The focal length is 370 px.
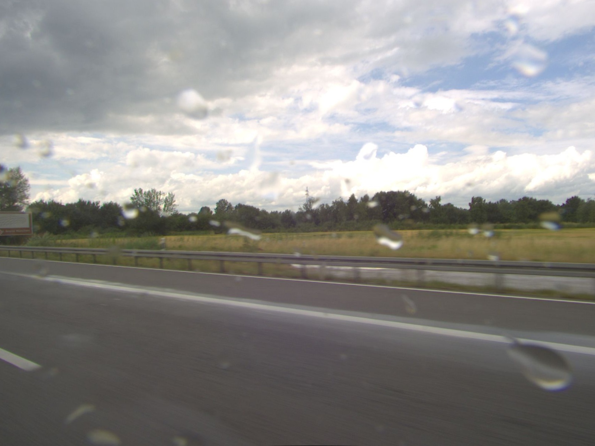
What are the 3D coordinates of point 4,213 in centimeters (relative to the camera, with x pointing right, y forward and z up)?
(-3106, 4009, 90)

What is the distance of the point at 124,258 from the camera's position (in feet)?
64.9

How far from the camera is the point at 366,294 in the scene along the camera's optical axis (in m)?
8.50

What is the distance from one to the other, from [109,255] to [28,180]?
36.1 m

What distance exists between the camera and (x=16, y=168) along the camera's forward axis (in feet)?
152

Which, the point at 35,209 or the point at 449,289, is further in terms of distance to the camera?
the point at 35,209

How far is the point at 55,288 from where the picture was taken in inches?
392

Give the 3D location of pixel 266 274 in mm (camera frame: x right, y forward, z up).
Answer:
(-1125, 13417, -1805)

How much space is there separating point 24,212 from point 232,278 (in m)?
40.6

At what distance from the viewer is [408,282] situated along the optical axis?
1078 cm

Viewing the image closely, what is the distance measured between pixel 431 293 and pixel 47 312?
811 cm

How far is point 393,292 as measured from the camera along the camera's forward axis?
28.8 feet

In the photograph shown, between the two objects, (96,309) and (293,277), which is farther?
(293,277)

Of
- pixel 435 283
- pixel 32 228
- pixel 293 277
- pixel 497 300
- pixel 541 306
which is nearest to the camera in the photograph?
pixel 541 306

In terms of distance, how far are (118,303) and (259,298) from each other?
9.73 feet

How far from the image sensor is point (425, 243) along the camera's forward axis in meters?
28.8

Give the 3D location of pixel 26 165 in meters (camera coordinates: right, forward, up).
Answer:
(-32.63, 45.57, 6.65)

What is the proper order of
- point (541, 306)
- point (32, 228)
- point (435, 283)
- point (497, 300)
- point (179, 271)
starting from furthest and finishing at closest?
point (32, 228)
point (179, 271)
point (435, 283)
point (497, 300)
point (541, 306)

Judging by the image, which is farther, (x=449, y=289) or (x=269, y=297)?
(x=449, y=289)

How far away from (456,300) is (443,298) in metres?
0.26

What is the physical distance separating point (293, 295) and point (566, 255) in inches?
753

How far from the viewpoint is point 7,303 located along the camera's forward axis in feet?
26.6

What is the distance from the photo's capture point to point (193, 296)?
8542 millimetres
